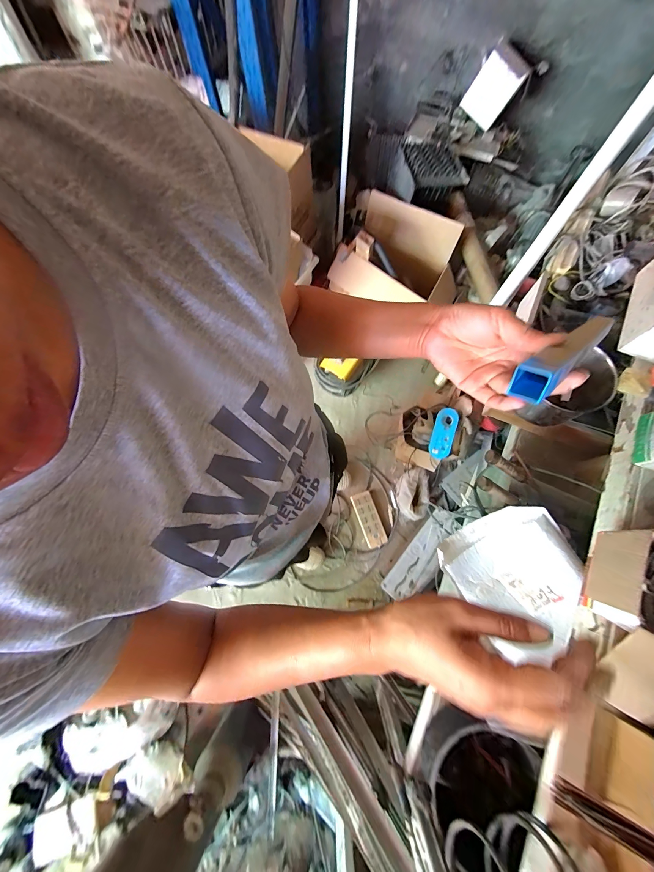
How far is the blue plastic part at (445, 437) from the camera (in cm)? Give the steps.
Opposite edges: (450, 407), (436, 460)
Actual size ≈ 20.3 cm
Size in pixels = √((450 - 436)² + (460 - 407)²) = 55 px
Focal length ≈ 300 px
Distance = focal length · actual size / size in pixels = 300 · 20.3 / 55 = 110.7 cm
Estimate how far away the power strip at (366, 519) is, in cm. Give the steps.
Opposite edges: (358, 493), (380, 548)
Actual size ≈ 25.5 cm
Size in pixels = √((380 - 358)² + (548 - 493)²) = 59 px
Distance = focal length · actual size / size in pixels = 300 · 25.5 / 59 = 129.7 cm
